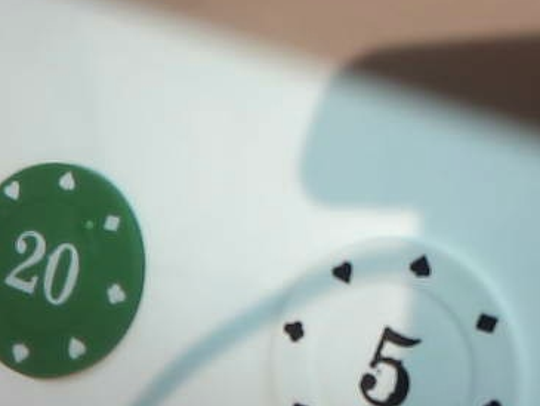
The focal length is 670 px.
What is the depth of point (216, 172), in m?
0.115
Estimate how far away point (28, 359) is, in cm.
12.3
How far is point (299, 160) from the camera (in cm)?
11.0
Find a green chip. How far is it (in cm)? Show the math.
Pixel: (55, 260)
Edges: (54, 163), (54, 375)
Span in the image = 375 - 163 = 212 px
True span: about 3.8 cm
Distance from the camera = focal length * true span / span in the image = 670 * 3.8 / 212 = 12.0 cm
